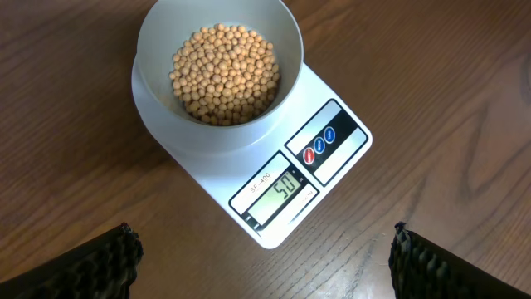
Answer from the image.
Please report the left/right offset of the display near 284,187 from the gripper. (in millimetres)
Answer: 17 mm right
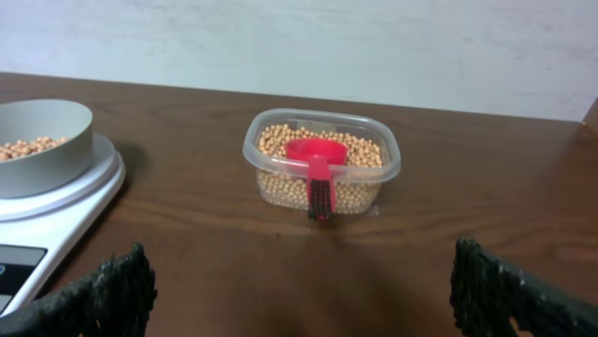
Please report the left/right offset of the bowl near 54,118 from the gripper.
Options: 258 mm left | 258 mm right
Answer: 258 mm left
